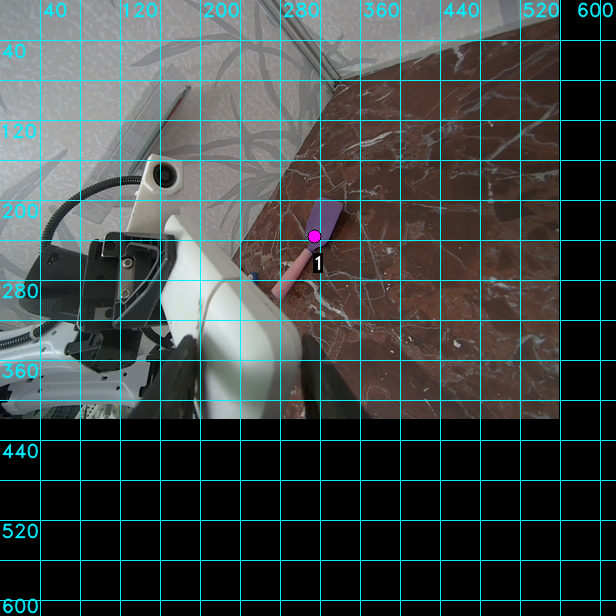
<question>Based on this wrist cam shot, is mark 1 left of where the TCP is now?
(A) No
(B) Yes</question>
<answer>A</answer>
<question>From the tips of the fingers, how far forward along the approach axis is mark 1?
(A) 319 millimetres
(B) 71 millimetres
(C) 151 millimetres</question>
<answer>A</answer>
